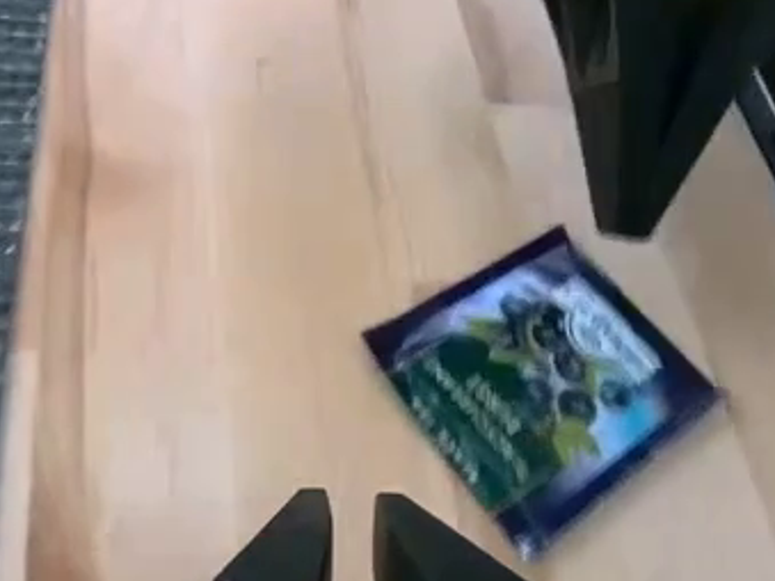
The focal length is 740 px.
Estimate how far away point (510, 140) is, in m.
0.23
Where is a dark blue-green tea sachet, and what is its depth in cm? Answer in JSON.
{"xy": [549, 387], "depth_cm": 18.4}
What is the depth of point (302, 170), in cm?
21.3
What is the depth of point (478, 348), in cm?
18.6
